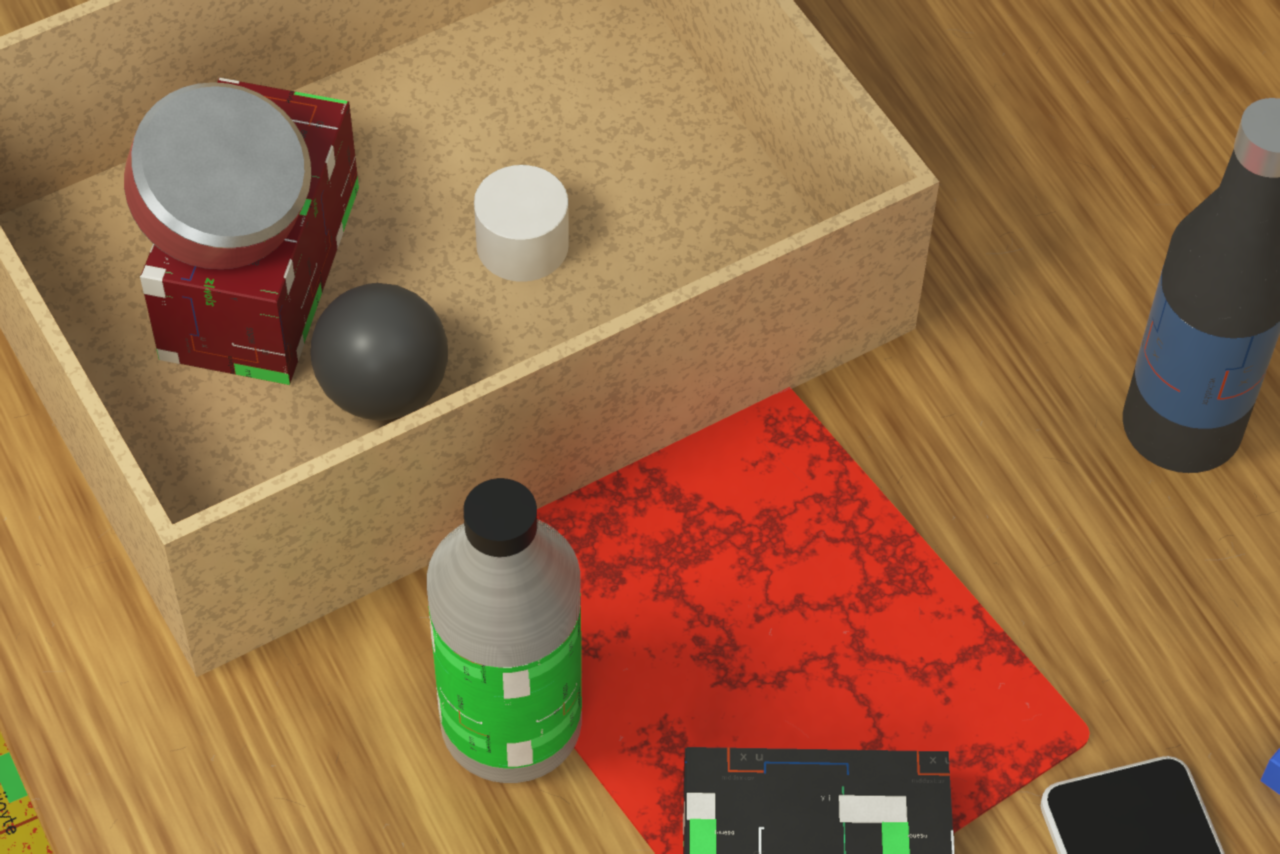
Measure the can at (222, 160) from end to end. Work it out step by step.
Physical span ≈ 8.9 cm
Edges: (182, 261), (251, 90)
Span in the image = √((251 - 182)² + (261 - 90)²) = 184 px
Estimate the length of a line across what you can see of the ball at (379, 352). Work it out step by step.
Physical span ≈ 6.5 cm
Edges: (311, 352), (447, 352)
Span in the image = 447 - 311 = 136 px
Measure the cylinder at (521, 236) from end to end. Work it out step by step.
Physical span ≈ 5.9 cm
Edges: (519, 165), (523, 281)
Span in the image = √((523 - 519)² + (281 - 165)²) = 116 px
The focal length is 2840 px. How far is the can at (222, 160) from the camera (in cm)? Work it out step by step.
Distance = focal length · physical span / span in the image = 2840 · 8.9 / 184 = 137.4 cm
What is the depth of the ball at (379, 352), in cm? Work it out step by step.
Distance = focal length · physical span / span in the image = 2840 · 6.5 / 136 = 135.7 cm
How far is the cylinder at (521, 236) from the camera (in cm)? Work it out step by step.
Distance = focal length · physical span / span in the image = 2840 · 5.9 / 116 = 144.4 cm
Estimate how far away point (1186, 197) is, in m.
1.485
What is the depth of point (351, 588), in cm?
133.5
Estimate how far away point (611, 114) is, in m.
1.507
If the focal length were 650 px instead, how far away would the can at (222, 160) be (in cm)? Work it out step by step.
Distance = focal length · physical span / span in the image = 650 · 8.9 / 184 = 31.4 cm
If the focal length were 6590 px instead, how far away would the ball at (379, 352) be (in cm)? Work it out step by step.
Distance = focal length · physical span / span in the image = 6590 · 6.5 / 136 = 315.0 cm
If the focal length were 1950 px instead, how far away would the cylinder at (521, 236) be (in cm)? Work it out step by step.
Distance = focal length · physical span / span in the image = 1950 · 5.9 / 116 = 99.2 cm
